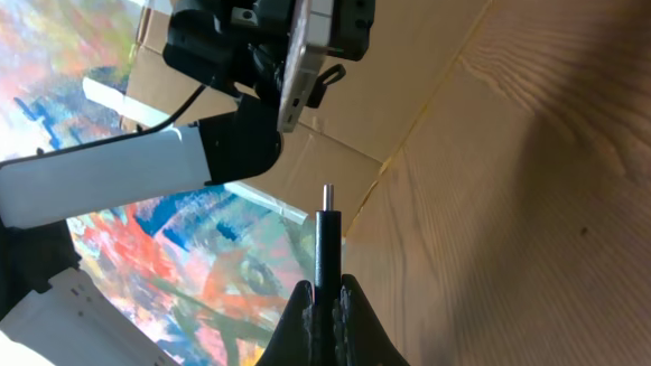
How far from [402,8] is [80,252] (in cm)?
108.9

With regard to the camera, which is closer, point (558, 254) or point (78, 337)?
point (558, 254)

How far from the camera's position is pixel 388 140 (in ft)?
2.51

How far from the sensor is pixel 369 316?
0.253ft

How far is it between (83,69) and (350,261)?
73.0 cm

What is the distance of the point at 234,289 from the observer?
3.374 feet

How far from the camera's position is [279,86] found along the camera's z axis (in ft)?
0.93

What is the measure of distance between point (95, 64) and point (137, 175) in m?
0.67

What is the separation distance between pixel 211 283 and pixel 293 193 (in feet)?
1.32

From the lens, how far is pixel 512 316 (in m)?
0.26

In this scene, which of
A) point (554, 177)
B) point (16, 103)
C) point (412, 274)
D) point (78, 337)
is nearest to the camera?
point (554, 177)

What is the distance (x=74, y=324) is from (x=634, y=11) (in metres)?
0.52

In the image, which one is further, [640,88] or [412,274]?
[412,274]

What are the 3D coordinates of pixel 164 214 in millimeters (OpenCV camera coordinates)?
(-428, 83, 953)

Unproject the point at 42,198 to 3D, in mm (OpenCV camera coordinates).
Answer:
(-229, 13, 285)

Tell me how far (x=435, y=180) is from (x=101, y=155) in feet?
1.31

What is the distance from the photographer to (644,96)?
23.7cm

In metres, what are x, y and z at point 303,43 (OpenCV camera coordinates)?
(-0.008, -0.047, 0.120)

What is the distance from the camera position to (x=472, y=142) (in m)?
0.45

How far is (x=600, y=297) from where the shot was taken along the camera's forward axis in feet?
0.68

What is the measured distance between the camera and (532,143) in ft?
1.08

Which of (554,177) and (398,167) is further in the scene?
(398,167)

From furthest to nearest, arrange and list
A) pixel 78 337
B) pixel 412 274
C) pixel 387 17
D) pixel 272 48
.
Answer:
pixel 387 17
pixel 412 274
pixel 78 337
pixel 272 48
